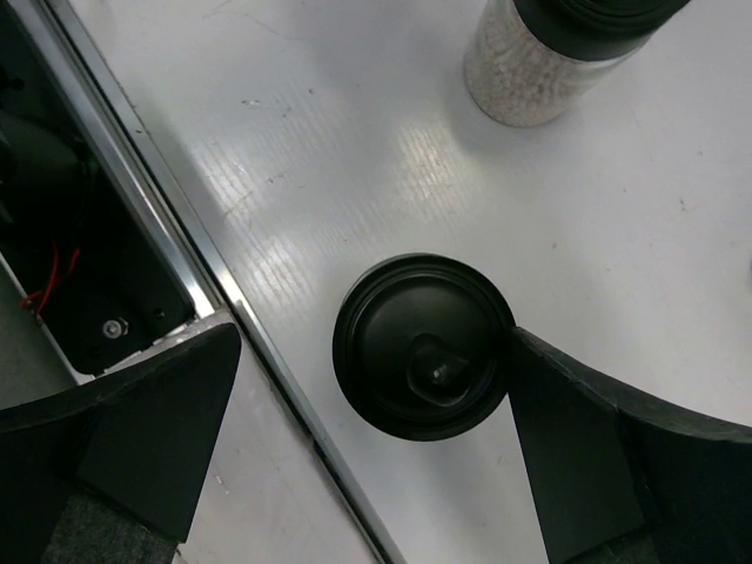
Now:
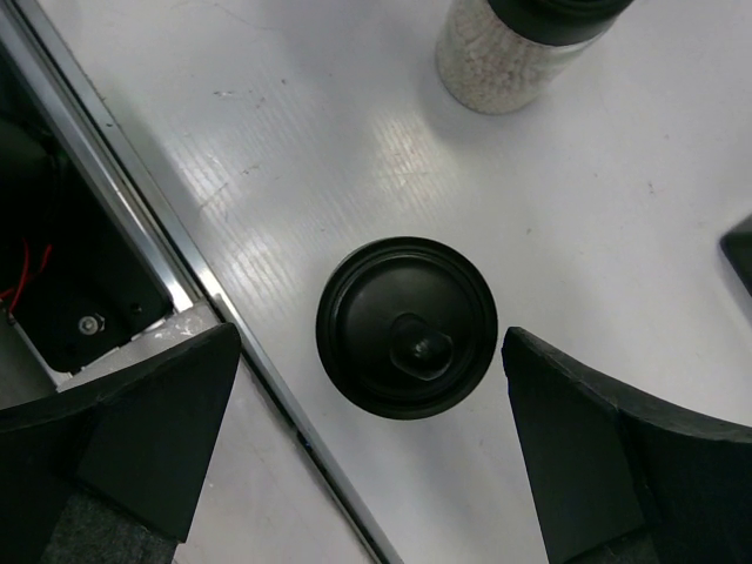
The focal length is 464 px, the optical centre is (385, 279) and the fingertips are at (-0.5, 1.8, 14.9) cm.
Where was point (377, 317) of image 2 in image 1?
[394, 335]
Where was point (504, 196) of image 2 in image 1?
[530, 210]
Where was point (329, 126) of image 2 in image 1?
[355, 136]
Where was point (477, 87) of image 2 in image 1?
[506, 100]
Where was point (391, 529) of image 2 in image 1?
[403, 541]
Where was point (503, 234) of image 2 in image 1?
[528, 249]
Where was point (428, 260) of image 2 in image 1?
[446, 279]
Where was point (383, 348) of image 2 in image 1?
[400, 366]
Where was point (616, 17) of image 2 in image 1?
[651, 34]
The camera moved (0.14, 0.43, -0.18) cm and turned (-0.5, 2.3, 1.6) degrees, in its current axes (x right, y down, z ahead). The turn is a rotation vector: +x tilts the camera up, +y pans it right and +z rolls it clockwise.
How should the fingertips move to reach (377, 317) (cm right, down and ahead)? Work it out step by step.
In image 1: (394, 335)
Lens distortion: small
Corrected for the turn = (394, 335) rotated by (0.5, -2.3, -1.6) degrees = (377, 331)
Disparity in y = 331 - 317 = 14 px
Pixels from centre = 331 - 279 = 52 px
Depth = (focal length * move down - pixels from centre * move ahead) / disparity = (464 * 0.43 - 52 * (-0.18)) / 14 = (199.52 - (-9.36)) / 14 = 208.88 / 14 = 14.9 cm
Right of the camera = (x - centre x) * depth / focal length = (377 - 385) * 14.9 / 464 = -0.3 cm
Down from the camera = (y - centre y) * depth / focal length = (317 - 279) * 14.9 / 464 = 1.2 cm
From the fingertips = (right, down, depth) - fingertips = (-0.3, 1.2, 14.9) - (-0.5, 1.8, 14.9) = (0.2, -0.6, 0.0) cm
Would the fingertips close on that exact spot? yes
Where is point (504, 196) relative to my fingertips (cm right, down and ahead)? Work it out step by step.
In image 1: (530, 210)
Lens distortion: small
Corrected for the turn = (530, 210) rotated by (0.5, -2.3, -1.6) degrees = (508, 203)
Disparity in y = 203 - 196 = 7 px, too small to triangulate
Depth ~ 26.1 cm
Right of the camera = (x - centre x) * depth / focal length = (504 - 385) * 26.1 / 464 = 6.7 cm
Down from the camera = (y - centre y) * depth / focal length = (196 - 279) * 26.1 / 464 = -4.7 cm
From the fingertips = (right, down, depth) - fingertips = (6.7, -4.7, 26.1) - (-0.5, 1.8, 14.9) = (7.2, -6.5, 11.2) cm
Would the fingertips close on that exact spot? no
